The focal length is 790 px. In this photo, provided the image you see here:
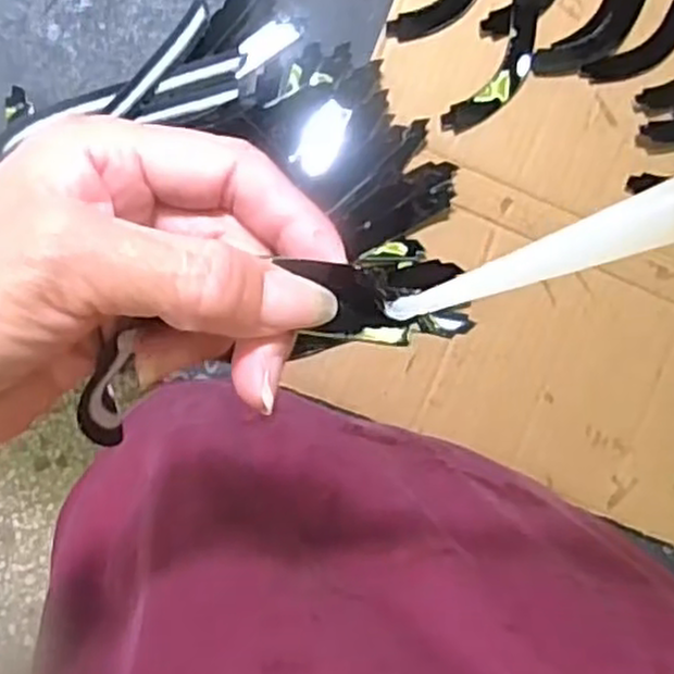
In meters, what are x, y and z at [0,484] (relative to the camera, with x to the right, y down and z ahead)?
(-0.574, 0.251, 1.309)

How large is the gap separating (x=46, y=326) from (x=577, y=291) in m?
0.488

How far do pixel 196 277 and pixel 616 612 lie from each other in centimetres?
19.7

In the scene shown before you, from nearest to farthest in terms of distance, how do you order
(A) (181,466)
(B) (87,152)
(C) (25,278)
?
(C) (25,278)
(B) (87,152)
(A) (181,466)

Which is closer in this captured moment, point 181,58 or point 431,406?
point 181,58

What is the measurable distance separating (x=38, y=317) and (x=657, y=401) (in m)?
0.540

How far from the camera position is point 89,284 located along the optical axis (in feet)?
0.536

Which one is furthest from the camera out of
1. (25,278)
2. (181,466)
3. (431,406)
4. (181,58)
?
(431,406)

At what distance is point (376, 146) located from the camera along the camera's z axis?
0.548 m

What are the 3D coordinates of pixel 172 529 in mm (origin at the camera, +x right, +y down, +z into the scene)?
(-67, 78, 319)

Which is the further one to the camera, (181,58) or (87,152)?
(181,58)

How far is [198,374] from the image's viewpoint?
56.9 centimetres

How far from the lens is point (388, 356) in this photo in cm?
57.6

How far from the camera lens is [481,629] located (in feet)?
0.830

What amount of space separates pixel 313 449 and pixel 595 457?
31.0 cm

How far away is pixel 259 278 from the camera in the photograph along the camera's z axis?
0.582 ft

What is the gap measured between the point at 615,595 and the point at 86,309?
21.8 cm

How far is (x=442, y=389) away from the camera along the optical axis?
582mm

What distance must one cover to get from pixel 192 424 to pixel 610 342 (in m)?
0.337

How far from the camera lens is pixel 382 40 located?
562 mm

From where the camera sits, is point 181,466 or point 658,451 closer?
point 181,466

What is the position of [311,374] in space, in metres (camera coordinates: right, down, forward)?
(-0.019, 0.027, 0.574)

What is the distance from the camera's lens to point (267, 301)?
178 mm
